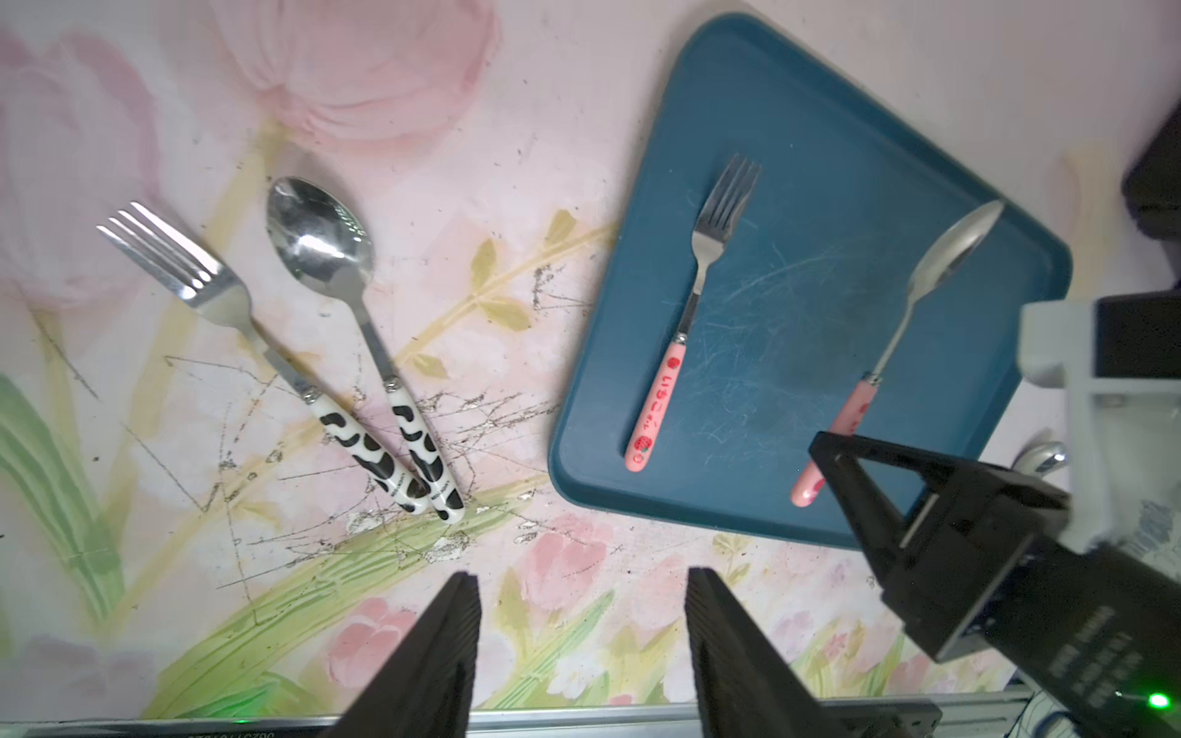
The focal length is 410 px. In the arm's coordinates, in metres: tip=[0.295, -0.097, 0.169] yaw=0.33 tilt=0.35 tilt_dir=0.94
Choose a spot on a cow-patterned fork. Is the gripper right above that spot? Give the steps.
Cow-patterned fork: pixel (211, 287)
Going straight down, the gripper lands at: (505, 381)
Offset right in the picture ≈ -0.128 m
Offset up in the picture ≈ 0.055 m
Picture right, in the arm's axes = (cos(yaw), sin(yaw)) = (cos(0.33), sin(0.33)) = (0.946, 0.324)
Picture up, in the arm's axes = (-sin(yaw), cos(yaw)) = (-0.324, 0.946)
Move = offset right * picture right + offset up * picture up = -0.128 * (0.946, 0.324) + 0.055 * (-0.324, 0.946) = (-0.139, 0.011) m
Target = tip + move = (0.295, -0.097) + (-0.139, 0.011) = (0.156, -0.086) m
Distance to move = sqrt((-0.139)^2 + 0.011^2) = 0.139 m
Lined up (within 0.02 m)? 0.139 >= 0.02, so no
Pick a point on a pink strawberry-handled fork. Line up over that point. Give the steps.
Pink strawberry-handled fork: pixel (686, 339)
Going straight down, the gripper lands at: (505, 381)
Offset right in the picture ≈ 0.107 m
Offset up in the picture ≈ 0.020 m
Picture right, in the arm's axes = (cos(yaw), sin(yaw)) = (cos(0.33), sin(0.33)) = (0.946, 0.324)
Picture up, in the arm's axes = (-sin(yaw), cos(yaw)) = (-0.324, 0.946)
Move = offset right * picture right + offset up * picture up = 0.107 * (0.946, 0.324) + 0.020 * (-0.324, 0.946) = (0.095, 0.054) m
Target = tip + move = (0.295, -0.097) + (0.095, 0.054) = (0.390, -0.043) m
Distance to move = sqrt(0.095^2 + 0.054^2) = 0.109 m
Lined up already (within 0.02 m)? 0.109 >= 0.02, so no
